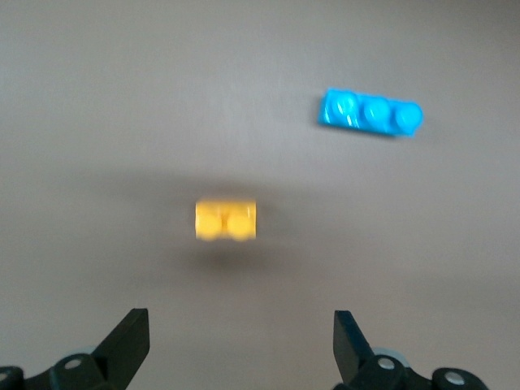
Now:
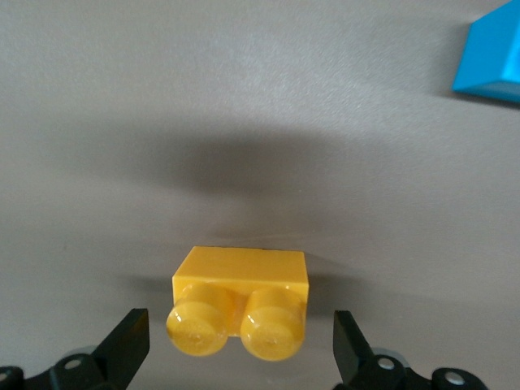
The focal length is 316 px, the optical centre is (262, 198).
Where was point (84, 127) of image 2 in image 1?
[149, 134]
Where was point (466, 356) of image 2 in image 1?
[344, 246]
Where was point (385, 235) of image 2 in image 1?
[296, 182]
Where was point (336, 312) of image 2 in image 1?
on the gripper
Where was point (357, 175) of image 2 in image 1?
[280, 154]
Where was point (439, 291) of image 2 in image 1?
[326, 211]
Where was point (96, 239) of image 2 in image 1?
[151, 191]
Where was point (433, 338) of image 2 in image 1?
[326, 237]
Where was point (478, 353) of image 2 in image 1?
[349, 244]
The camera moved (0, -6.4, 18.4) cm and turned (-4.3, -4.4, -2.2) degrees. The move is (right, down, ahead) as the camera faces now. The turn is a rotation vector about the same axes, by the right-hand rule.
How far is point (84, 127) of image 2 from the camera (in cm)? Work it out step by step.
In image 1: (149, 134)
Lens distortion: small
Corrected for the turn = (149, 134) rotated by (4.3, 4.4, 2.2) degrees = (177, 107)
Parallax in x = 177 − 84 = 93 px
Pixels from centre = 177 − 262 = -85 px
Depth = (focal length × move right − pixels from centre × move ahead) / parallax = (316 × 0 − (-85) × 18.4) / 93 = (0 − (-1564)) / 93 = 1564 / 93 = 16.8 cm
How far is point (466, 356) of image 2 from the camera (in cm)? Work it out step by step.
In image 1: (344, 246)
Lens distortion: small
Corrected for the turn = (344, 246) rotated by (4.3, 4.4, 2.2) degrees = (368, 226)
Parallax in y = 226 − 356 = -130 px
Pixels from centre = 226 − 198 = 28 px
Depth = (focal length × move down − pixels from centre × move ahead) / parallax = (316 × (-6.4) − 28 × 18.4) / (-130) = (-2022.4 − 515.2) / (-130) = -2537.6 / (-130) = 19.5 cm
